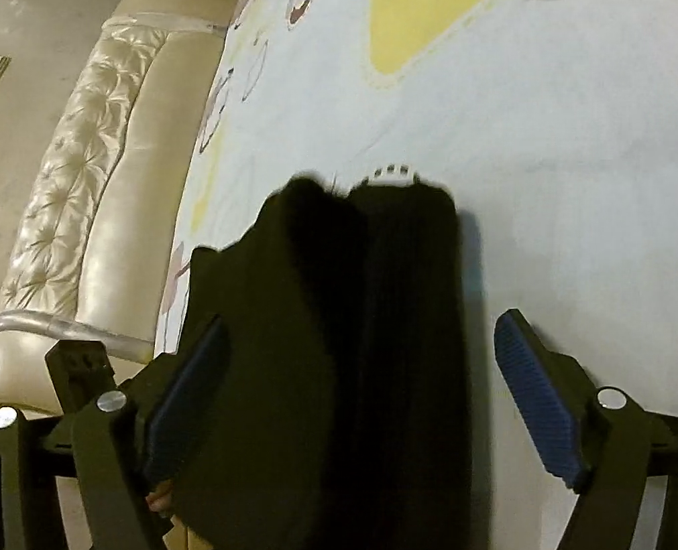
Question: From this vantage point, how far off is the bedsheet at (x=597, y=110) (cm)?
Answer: 10.1

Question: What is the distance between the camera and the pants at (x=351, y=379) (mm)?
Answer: 140

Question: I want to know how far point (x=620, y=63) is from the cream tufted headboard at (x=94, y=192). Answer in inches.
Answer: 54.4

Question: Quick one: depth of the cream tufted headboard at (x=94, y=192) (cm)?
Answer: 114.7

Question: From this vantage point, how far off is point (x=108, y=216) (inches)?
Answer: 44.2

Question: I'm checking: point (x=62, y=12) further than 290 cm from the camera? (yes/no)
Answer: no

